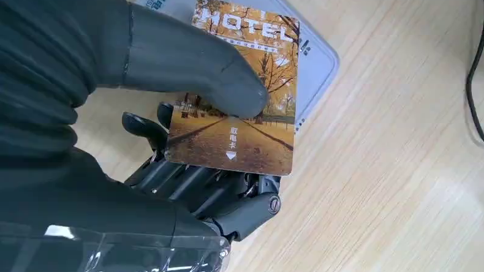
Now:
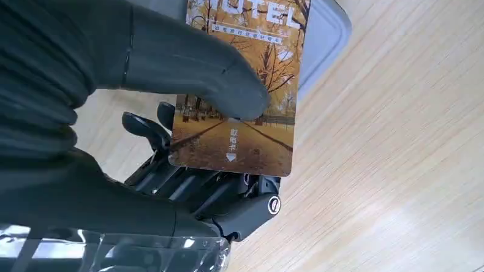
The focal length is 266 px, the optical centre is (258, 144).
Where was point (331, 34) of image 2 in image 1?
[326, 63]
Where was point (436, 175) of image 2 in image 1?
[418, 197]
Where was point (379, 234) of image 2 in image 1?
[385, 271]
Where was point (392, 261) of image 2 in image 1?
out of view
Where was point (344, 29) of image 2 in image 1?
[335, 58]
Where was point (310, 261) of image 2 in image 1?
out of view
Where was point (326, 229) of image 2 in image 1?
[335, 268]
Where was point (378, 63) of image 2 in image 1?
[355, 96]
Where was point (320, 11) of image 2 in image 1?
[317, 47]
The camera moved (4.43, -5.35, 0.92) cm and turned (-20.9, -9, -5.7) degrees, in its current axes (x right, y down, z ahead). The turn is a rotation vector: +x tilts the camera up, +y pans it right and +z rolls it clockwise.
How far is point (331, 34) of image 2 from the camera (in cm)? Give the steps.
Match in image 1: (326, 63)
Lens distortion: small
Without the rotation = (326, 63) rotated by (20.9, 9, 5.7) degrees = (409, -61)
Shift in y = -61 - 34 = -95 px
Pixels from centre = -61 - 144 = -205 px
Depth = (focal length * move down - pixels from centre * move ahead) / shift = (266 * (-5.35) - (-205) * 0.92) / (-95) = (-1423.1 - (-188.6)) / (-95) = -1234.5 / (-95) = 13.0 cm
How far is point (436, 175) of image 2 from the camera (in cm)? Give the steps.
Match in image 1: (418, 197)
Lens distortion: small
Without the rotation = (418, 197) rotated by (20.9, 9, 5.7) degrees = (476, 119)
Shift in y = 119 - 175 = -56 px
Pixels from centre = 119 - 144 = -25 px
Depth = (focal length * move down - pixels from centre * move ahead) / shift = (266 * (-5.35) - (-25) * 0.92) / (-56) = (-1423.1 - (-23)) / (-56) = -1400.1 / (-56) = 25.0 cm
